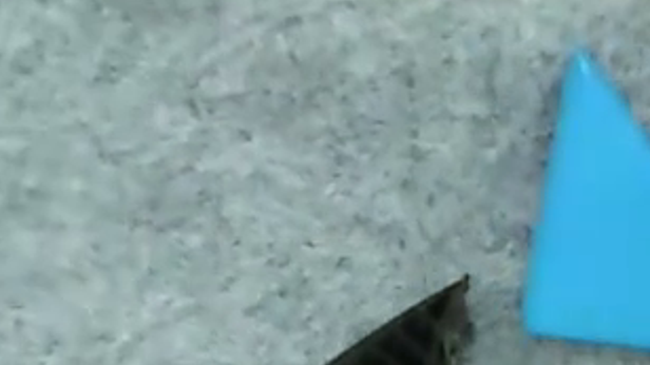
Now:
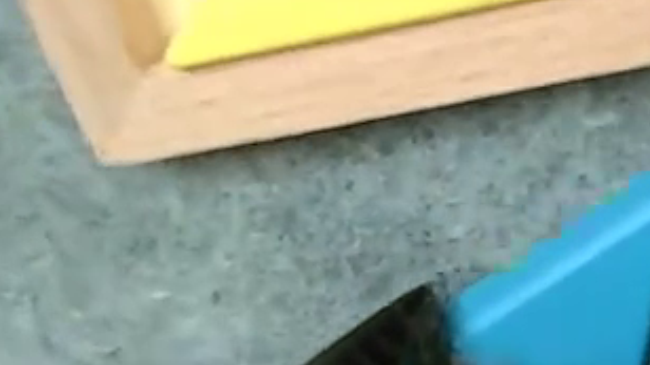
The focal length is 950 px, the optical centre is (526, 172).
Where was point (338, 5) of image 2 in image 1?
out of view
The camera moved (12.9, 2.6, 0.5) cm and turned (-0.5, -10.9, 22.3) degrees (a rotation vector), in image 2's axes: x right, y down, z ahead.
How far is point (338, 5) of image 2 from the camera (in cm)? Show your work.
In image 1: out of view, so can't triangulate
Depth ≈ 10.2 cm
